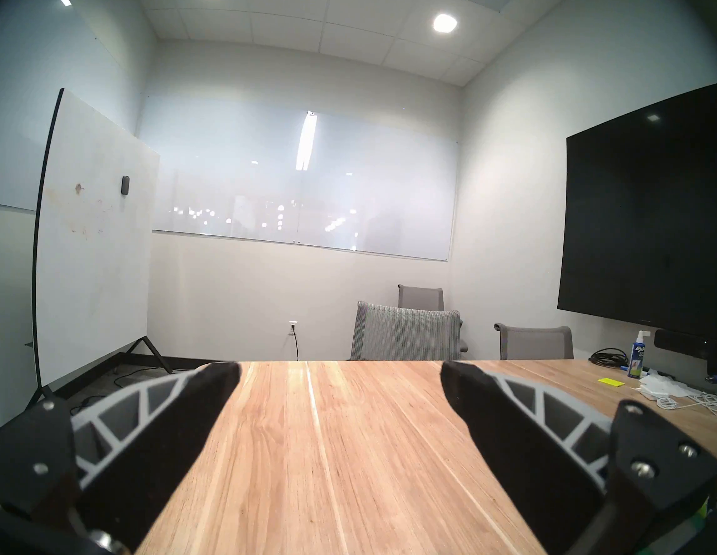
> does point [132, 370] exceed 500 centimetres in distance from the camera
Nope.
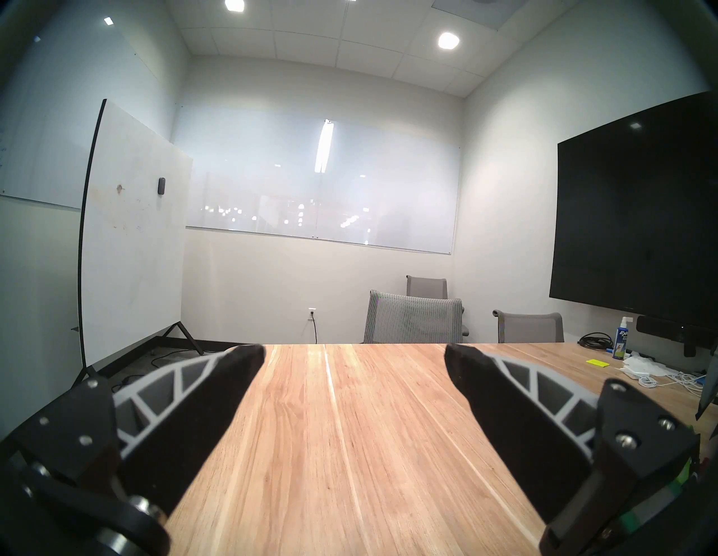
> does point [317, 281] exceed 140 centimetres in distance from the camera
Yep.
